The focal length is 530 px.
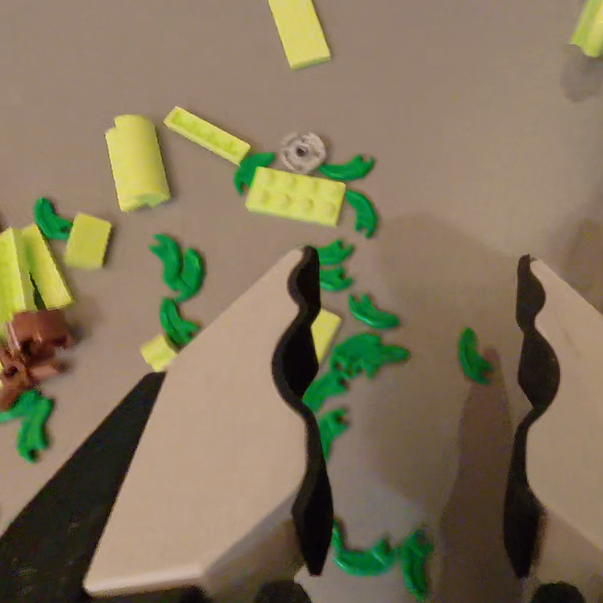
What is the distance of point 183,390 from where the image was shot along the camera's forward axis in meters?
0.10

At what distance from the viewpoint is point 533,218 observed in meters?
0.18

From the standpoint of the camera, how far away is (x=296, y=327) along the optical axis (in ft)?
0.35

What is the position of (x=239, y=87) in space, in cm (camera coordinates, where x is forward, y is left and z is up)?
(21.7, 2.0, 8.2)

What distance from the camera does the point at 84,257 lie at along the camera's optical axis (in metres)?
0.20

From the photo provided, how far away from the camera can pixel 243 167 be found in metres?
0.20

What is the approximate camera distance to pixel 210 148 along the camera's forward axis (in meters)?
0.21

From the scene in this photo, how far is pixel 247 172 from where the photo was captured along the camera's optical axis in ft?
0.67

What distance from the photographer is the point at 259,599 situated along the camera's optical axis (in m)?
0.06

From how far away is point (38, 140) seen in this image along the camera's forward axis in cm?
22.4
